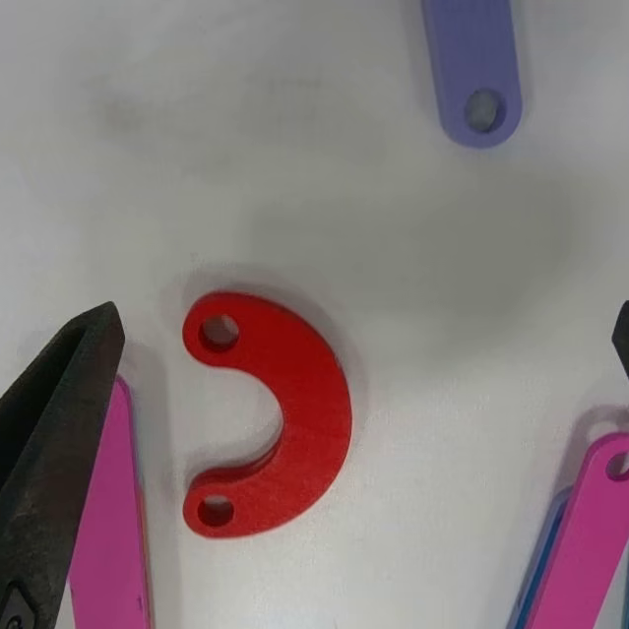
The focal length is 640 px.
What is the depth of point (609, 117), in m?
0.16
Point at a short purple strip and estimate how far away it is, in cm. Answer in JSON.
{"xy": [471, 69], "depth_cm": 14.3}
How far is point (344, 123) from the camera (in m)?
0.15
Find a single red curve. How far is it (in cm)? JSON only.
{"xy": [318, 412], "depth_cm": 16.8}
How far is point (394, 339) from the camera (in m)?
0.17
